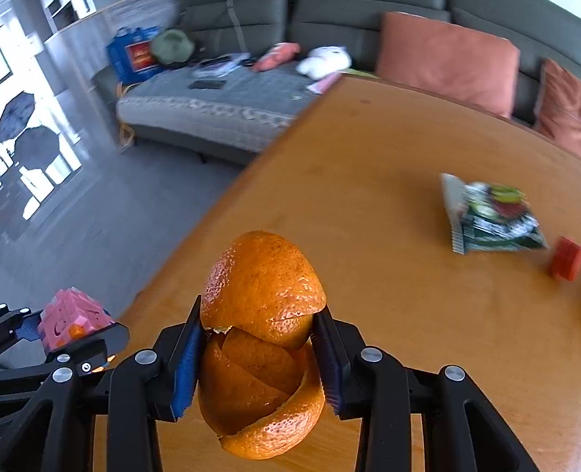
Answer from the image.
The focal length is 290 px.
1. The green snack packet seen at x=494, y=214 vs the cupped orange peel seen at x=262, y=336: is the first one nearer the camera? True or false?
False.
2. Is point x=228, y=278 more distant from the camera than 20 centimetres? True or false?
False.
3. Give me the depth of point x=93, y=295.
99.7 centimetres.
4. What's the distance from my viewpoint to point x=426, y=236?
23.8 centimetres.
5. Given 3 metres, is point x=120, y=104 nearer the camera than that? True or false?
True.
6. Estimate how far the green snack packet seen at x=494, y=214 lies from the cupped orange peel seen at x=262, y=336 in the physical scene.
22.9 centimetres.
